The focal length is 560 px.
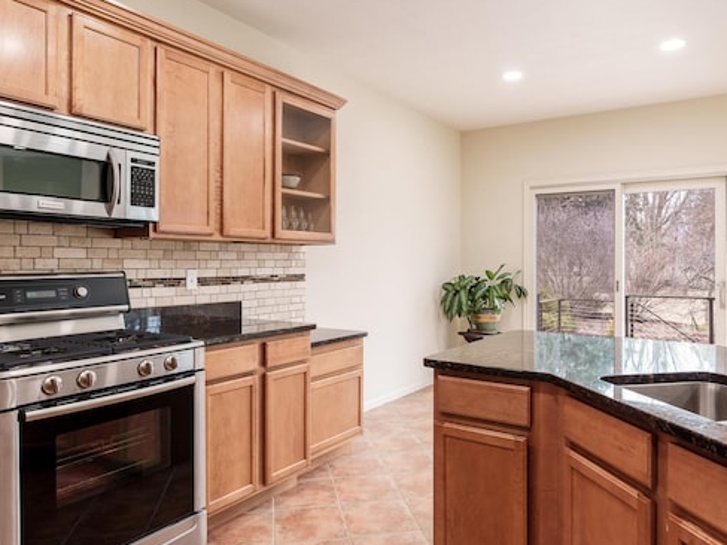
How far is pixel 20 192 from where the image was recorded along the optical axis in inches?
86.5

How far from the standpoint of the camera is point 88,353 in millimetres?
2052

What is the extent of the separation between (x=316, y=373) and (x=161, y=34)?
1.94m

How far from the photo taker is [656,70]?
4.22 meters

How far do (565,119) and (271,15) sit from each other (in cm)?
338

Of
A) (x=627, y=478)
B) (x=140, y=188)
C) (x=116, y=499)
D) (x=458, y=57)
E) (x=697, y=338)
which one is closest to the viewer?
(x=627, y=478)

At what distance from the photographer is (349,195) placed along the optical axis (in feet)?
14.8

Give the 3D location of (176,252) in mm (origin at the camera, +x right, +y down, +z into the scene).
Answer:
(-1021, -110, 3118)

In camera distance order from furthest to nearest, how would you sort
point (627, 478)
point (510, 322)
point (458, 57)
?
point (510, 322) > point (458, 57) > point (627, 478)

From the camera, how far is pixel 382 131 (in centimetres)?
493

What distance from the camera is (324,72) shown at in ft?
14.0

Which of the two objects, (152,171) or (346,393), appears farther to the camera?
(346,393)

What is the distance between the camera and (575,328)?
223 inches

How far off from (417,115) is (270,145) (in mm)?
2587

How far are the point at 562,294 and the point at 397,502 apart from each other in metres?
3.46

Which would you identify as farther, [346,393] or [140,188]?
[346,393]

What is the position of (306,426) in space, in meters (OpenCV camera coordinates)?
(-0.32, 0.86, 3.14)

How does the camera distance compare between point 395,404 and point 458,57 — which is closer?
point 458,57

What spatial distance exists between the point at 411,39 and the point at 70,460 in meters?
3.12

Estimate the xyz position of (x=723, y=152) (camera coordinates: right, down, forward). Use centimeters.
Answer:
(316, -105, 476)

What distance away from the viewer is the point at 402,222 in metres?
5.22

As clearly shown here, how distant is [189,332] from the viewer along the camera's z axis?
2.92 m

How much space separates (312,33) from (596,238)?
11.3 feet
